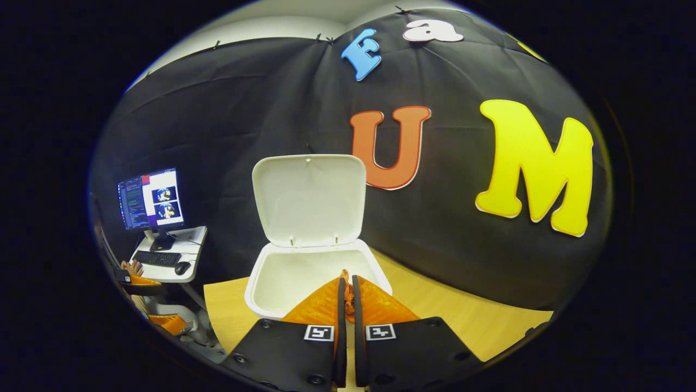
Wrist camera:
Along the camera's viewing axis, the spot at <384, 255> is six hundred sixty-six millimetres out.
From where the picture was taken, the spot at <478, 256> is about three hundred forty-four millimetres away.
The depth of the spot at <475, 242> is three hundred forty-nine millimetres.
